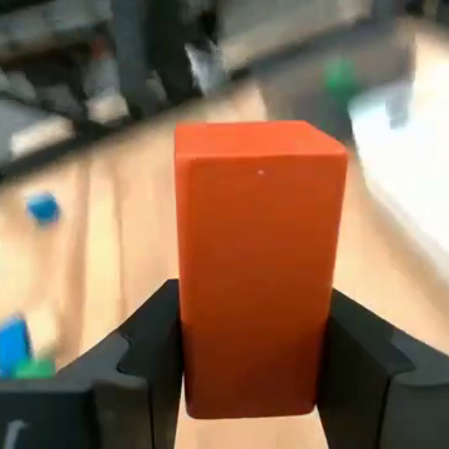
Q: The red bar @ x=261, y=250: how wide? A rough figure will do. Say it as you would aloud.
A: Three centimetres.
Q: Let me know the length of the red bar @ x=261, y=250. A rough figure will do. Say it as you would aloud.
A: Six centimetres.
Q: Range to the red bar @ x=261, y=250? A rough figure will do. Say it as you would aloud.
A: Seven centimetres.
